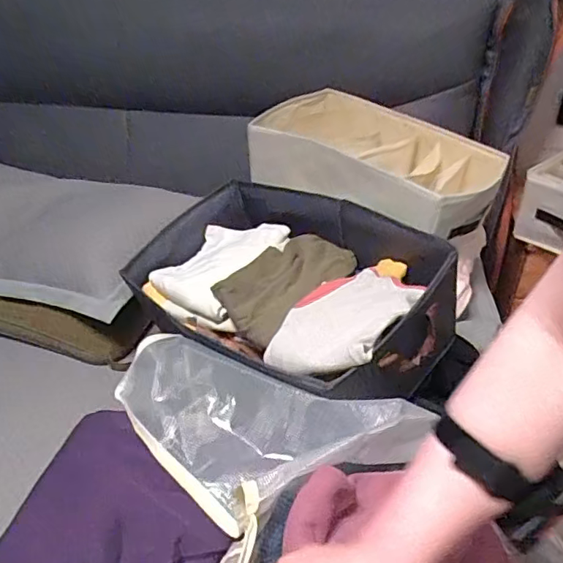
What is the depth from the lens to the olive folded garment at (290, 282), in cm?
82.6
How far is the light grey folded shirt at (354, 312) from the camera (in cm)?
69.2
